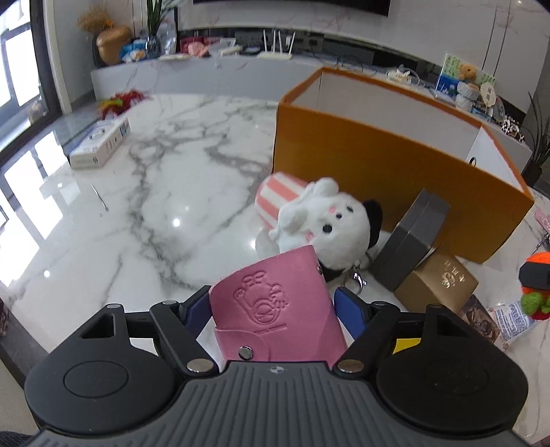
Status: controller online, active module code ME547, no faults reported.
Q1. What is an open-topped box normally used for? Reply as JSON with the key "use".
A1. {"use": "storing or carrying things"}

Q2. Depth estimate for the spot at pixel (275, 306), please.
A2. 5.3 in

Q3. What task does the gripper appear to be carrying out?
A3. It seems to be picking up or holding a pink item at a cluttered table.

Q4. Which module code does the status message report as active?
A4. Module code ME547

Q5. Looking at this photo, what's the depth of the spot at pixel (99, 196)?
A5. 11.5 in

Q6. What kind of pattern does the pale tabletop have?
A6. It has a marble-like pattern of grey veins on a white background.

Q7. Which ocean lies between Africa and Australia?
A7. The Indian Ocean lies between Africa and Australia.

